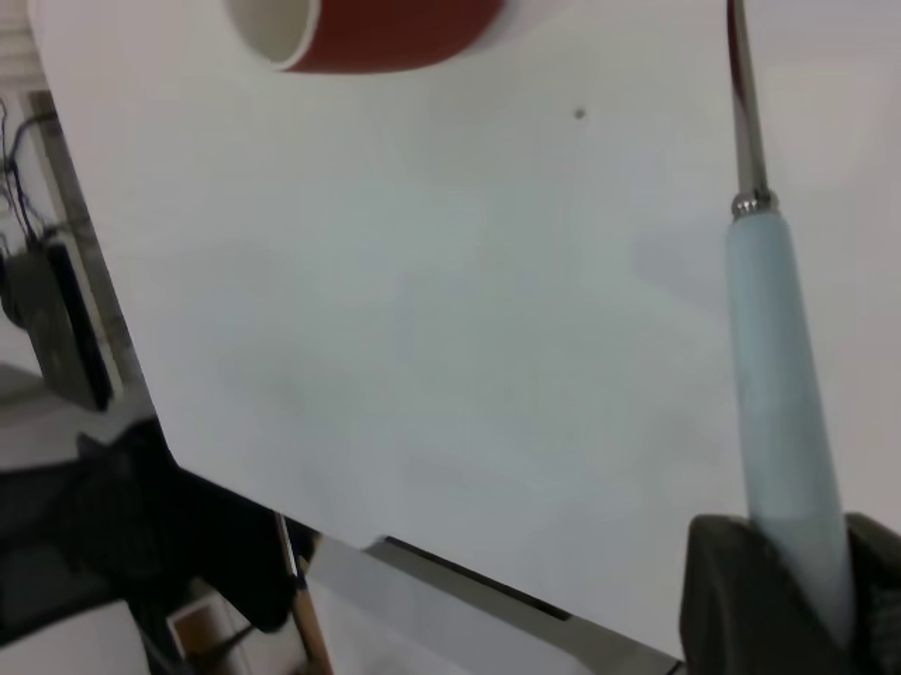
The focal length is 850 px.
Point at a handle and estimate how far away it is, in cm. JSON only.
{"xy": [790, 474], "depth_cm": 11.4}
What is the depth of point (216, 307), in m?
0.685
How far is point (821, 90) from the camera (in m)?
0.250
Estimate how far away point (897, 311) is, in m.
0.253
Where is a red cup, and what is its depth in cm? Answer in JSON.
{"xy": [304, 35], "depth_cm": 29.1}
